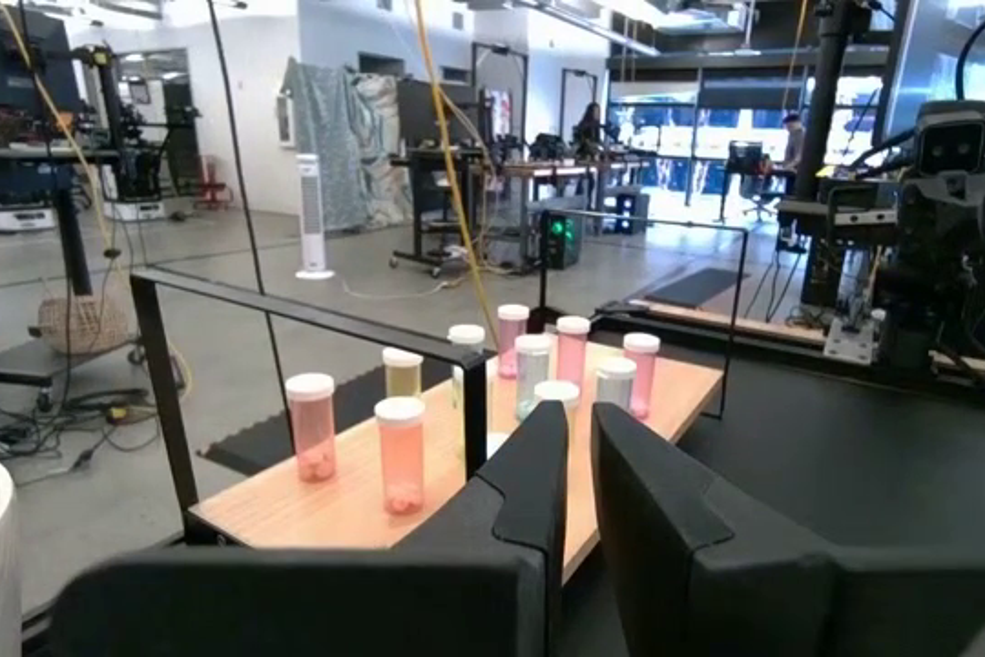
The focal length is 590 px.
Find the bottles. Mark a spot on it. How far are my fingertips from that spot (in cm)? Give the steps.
Where the fingertips would meet: at (579, 438), depth: about 11.0 cm
Bottles: at (400, 453), depth: about 32.0 cm
Forward = object depth - fingertip depth = 32.0 - 11.0 = 21.0 cm
Right of the fingertips: about -7.7 cm
Down from the fingertips: about 4.5 cm
Total distance = sqrt(forward^2 + right^2 + down^2) = sqrt(21.0^2 + (-7.7)^2 + 4.5^2) = 22.8 cm
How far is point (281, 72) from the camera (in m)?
5.134
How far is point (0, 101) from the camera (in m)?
2.075
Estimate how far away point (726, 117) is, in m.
4.648
